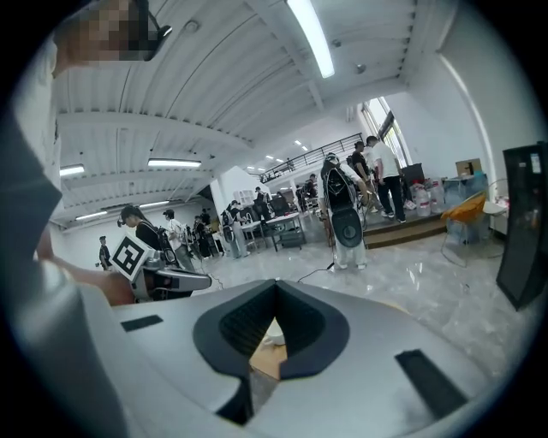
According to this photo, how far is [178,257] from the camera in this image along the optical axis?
7.316 feet

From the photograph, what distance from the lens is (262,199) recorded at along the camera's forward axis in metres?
3.974

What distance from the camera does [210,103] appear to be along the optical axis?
1557 millimetres

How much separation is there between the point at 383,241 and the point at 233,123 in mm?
3508

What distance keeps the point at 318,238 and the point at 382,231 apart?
4.625 ft

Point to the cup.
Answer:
(272, 334)

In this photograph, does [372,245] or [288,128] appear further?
[288,128]

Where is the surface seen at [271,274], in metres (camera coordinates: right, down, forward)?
(-0.016, 1.050, 2.135)

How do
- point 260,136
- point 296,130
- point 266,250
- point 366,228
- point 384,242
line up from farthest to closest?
point 266,250 → point 260,136 → point 296,130 → point 366,228 → point 384,242

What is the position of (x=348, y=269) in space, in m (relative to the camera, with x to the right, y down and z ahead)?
(1.063, 0.764, 1.563)

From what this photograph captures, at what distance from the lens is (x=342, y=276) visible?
1.461 m

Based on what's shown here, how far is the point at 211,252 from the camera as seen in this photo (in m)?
4.342

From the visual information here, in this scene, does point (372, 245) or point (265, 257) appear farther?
point (265, 257)

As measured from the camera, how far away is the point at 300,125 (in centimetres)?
248.6

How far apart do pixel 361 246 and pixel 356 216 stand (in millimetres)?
467

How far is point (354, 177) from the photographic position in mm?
1287

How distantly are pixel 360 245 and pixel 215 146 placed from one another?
3.550m

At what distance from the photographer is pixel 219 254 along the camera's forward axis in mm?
4031
